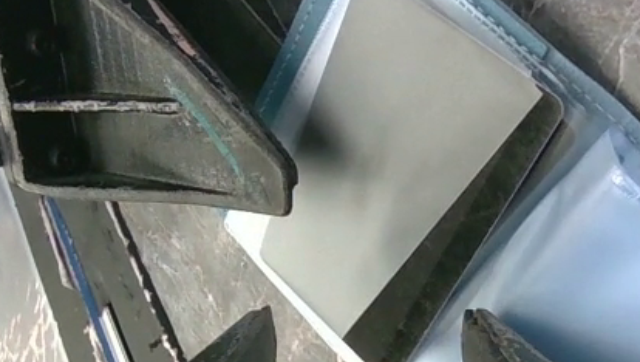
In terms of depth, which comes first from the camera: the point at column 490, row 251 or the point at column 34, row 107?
the point at column 490, row 251
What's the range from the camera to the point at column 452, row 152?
roughly 14.2 cm
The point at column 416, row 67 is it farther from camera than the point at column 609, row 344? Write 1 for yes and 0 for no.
1
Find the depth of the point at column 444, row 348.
roughly 15.1 cm
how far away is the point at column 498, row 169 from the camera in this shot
roughly 13.4 cm
